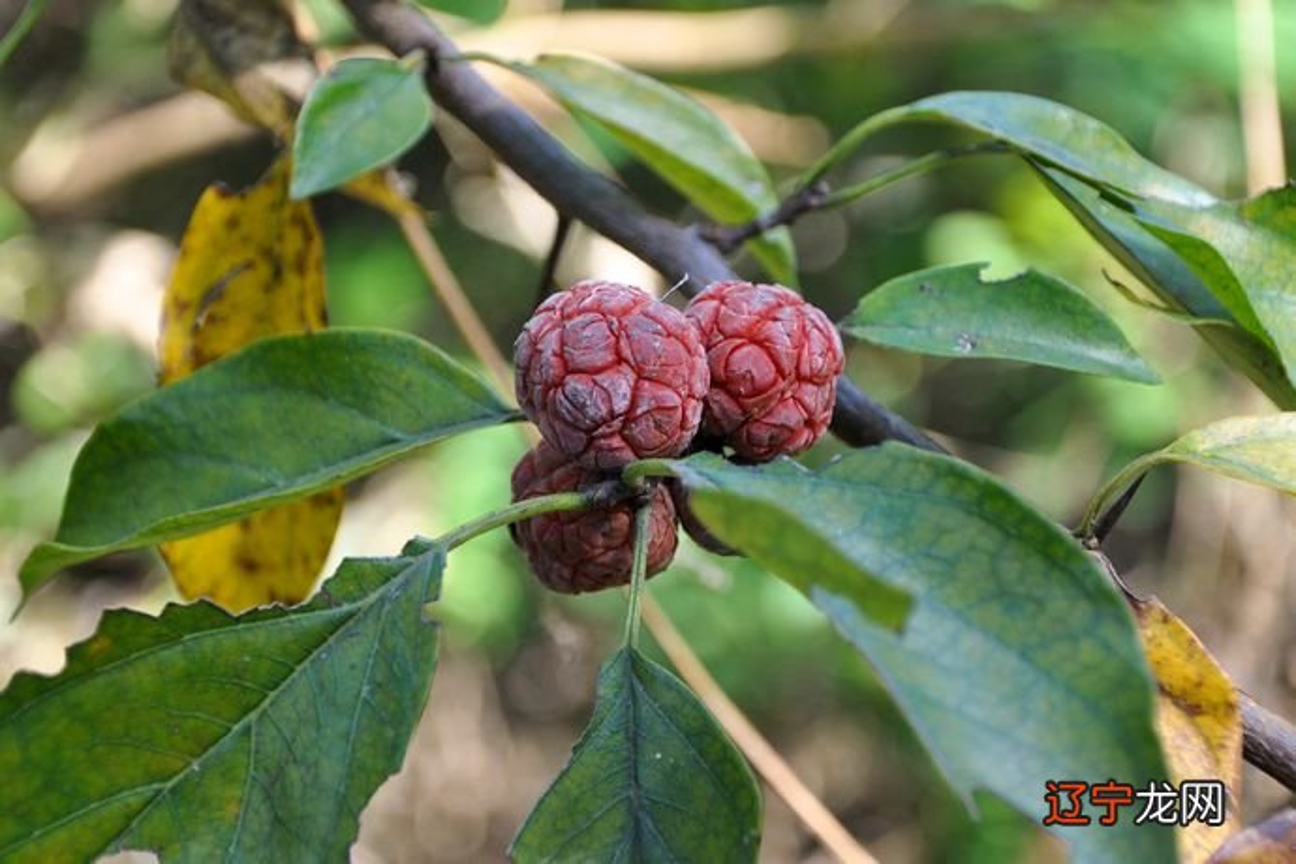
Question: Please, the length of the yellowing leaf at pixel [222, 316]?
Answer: 6.8 centimetres.

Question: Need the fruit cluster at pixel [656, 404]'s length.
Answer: 4.7 centimetres.

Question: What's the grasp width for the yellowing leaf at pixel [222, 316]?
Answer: 2.8 centimetres.

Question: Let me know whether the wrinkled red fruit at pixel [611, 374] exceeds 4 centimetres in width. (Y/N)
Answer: N.

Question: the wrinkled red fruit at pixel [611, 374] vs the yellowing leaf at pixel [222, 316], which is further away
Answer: The yellowing leaf.

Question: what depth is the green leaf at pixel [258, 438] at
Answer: 30.2 centimetres.

